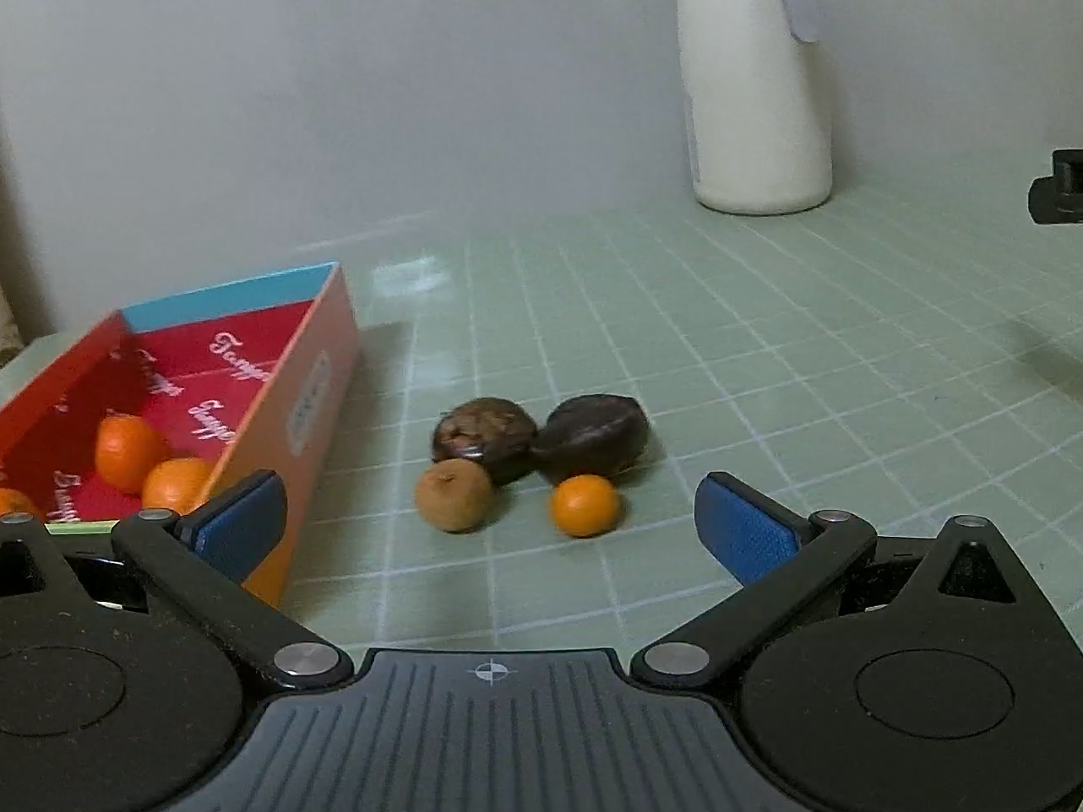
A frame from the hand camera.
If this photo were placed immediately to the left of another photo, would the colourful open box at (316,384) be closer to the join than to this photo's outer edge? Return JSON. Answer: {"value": "no"}
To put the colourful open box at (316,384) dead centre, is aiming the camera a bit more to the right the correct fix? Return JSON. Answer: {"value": "no"}
